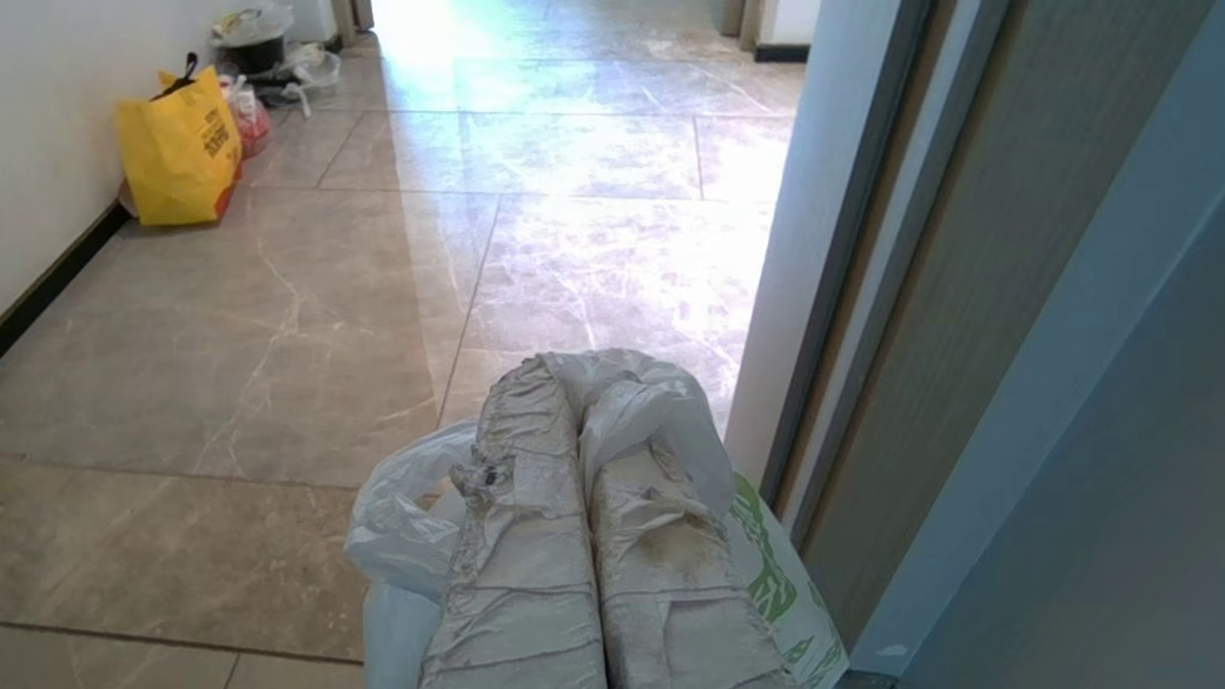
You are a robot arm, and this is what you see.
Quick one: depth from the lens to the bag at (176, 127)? roughly 1426 millimeters
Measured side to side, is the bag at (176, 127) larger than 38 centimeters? no
